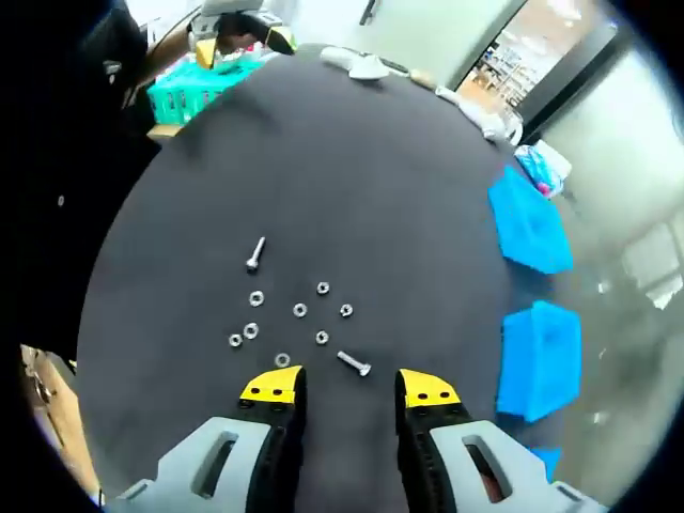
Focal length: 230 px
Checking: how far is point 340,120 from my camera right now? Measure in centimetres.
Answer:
That's 23.8 cm.
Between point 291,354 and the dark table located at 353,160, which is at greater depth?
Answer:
My answer is the dark table located at 353,160.
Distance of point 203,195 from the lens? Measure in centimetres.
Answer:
Somewhere near 15.8 cm.
